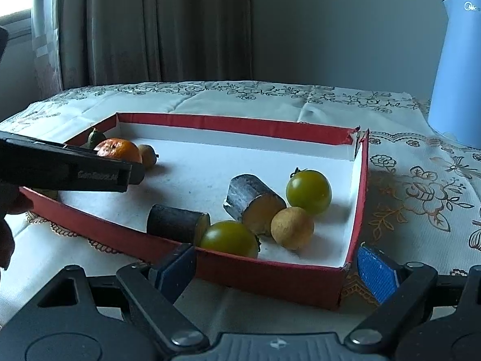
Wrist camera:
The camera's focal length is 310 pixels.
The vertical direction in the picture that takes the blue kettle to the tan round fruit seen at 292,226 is down.
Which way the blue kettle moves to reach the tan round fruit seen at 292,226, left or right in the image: left.
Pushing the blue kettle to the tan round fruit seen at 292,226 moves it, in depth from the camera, closer
